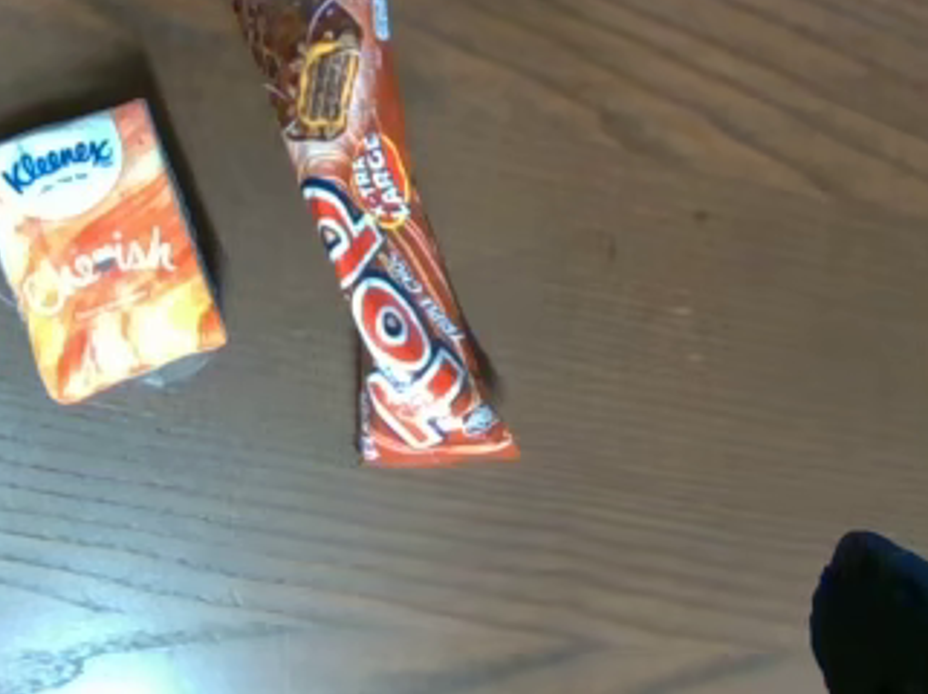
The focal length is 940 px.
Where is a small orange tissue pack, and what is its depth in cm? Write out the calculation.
Pixel: (73, 189)
Edges: (49, 124), (141, 377)
Size in the image = √((141 - 49)² + (377 - 124)²) = 269 px
Actual size ≈ 7.4 cm
Distance from the camera = focal length × actual size / size in the image = 940 × 7.4 / 269 = 25.9 cm
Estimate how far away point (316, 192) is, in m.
0.278
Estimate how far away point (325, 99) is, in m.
0.276
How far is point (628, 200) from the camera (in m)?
0.338
